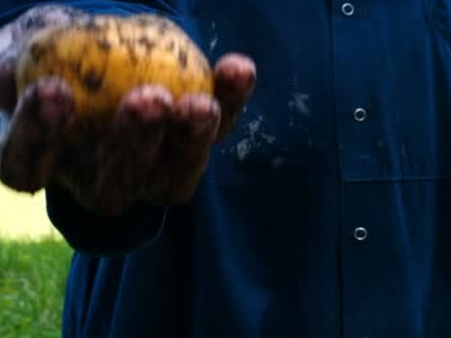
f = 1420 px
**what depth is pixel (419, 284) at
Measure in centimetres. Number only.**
84.9

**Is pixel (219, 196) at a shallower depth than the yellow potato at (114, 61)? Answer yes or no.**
no

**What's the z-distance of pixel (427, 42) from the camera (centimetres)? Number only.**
85.6

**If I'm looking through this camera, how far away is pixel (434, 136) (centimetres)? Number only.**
86.1

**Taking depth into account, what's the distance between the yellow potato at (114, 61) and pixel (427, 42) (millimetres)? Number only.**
262

